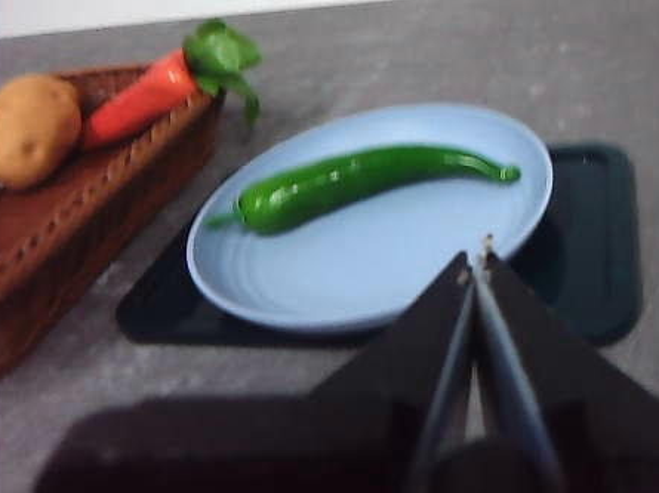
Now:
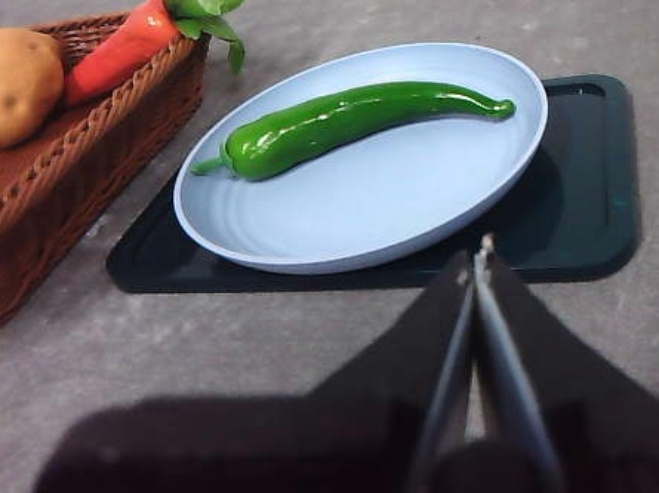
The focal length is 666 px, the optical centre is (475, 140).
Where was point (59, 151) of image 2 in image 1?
[78, 202]
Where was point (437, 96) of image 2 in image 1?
[445, 158]
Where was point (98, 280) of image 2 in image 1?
[107, 329]
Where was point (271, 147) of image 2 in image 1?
[283, 203]
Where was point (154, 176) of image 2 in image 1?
[165, 225]
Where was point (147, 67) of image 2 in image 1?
[165, 121]
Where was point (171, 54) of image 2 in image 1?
[189, 108]
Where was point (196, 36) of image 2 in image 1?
[214, 91]
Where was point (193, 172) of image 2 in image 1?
[206, 225]
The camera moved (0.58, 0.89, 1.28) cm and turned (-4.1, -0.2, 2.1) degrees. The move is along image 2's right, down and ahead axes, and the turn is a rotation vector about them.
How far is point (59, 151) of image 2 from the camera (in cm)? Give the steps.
In image 1: (78, 202)
Lens distortion: small
Without the rotation = (78, 202) rotated by (4.1, 0.2, -2.1) degrees = (85, 168)
Disparity in x = 85 - 59 = 26 px
Pixels from centre = 85 - 475 = -390 px
Depth = (focal length × move right - pixels from centre × move ahead) / disparity = (666 × 0.58 - (-390) × 1.28) / 26 = (386.28 - (-499.2)) / 26 = 885.48 / 26 = 34.1 cm
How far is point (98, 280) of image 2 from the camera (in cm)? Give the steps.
In image 1: (107, 329)
Lens distortion: small
Without the rotation = (107, 329) rotated by (4.1, 0.2, -2.1) degrees = (123, 291)
Disparity in x = 123 - 98 = 25 px
Pixels from centre = 123 - 475 = -352 px
Depth = (focal length × move right - pixels from centre × move ahead) / disparity = (666 × 0.58 - (-352) × 1.28) / 25 = (386.28 - (-450.56)) / 25 = 836.84 / 25 = 33.5 cm
